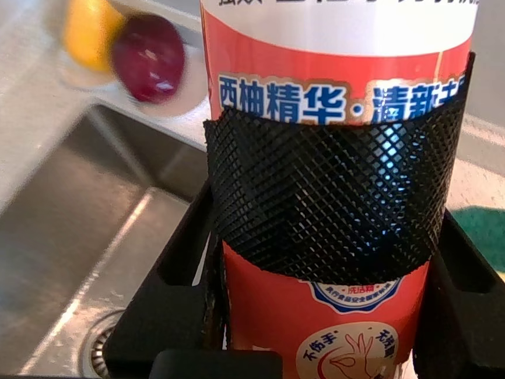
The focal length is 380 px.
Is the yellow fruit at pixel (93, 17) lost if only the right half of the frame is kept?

Yes.

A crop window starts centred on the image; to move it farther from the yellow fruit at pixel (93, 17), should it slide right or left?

Right.

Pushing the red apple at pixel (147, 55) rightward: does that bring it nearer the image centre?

Yes.

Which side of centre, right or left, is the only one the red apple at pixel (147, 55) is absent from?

Right.

